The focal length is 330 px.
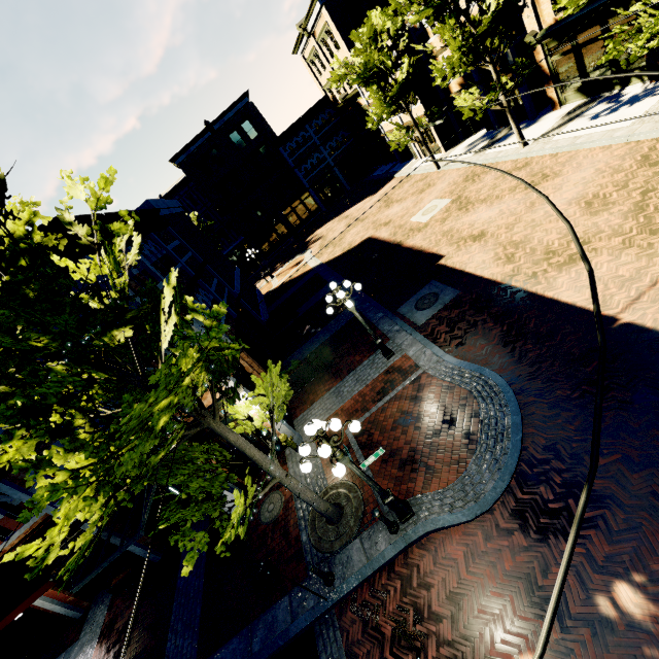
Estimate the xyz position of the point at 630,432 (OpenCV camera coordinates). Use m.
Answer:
(5.77, 1.98, 6.32)

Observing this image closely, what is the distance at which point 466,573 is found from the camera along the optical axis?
20.8ft

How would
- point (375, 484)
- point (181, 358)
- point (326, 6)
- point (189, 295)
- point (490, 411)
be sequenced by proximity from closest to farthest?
point (181, 358)
point (375, 484)
point (490, 411)
point (189, 295)
point (326, 6)

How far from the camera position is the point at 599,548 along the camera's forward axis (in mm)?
5465

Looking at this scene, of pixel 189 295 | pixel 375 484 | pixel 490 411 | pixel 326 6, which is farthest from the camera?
pixel 326 6

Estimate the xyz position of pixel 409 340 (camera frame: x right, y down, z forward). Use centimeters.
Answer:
(298, 40, 1230)

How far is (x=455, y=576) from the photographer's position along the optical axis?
252 inches

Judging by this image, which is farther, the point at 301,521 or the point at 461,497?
the point at 301,521

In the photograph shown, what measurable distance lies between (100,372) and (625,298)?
38.0ft

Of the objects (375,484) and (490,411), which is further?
(490,411)

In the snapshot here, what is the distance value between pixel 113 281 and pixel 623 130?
61.9ft

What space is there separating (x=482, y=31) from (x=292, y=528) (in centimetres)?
2089

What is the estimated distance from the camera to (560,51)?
55.5 ft

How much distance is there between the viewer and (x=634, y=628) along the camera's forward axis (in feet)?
15.4

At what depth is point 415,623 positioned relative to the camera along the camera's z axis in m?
6.27

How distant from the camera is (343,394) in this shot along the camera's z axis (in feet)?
40.9

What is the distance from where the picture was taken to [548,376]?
8.12m

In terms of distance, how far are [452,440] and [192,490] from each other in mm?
6177

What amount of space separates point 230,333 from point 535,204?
1402cm

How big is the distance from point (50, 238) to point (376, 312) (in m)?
12.0

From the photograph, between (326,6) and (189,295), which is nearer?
(189,295)

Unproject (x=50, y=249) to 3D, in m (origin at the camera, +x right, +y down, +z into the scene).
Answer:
(-4.53, -1.30, 5.36)

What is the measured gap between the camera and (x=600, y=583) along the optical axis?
5.18 meters
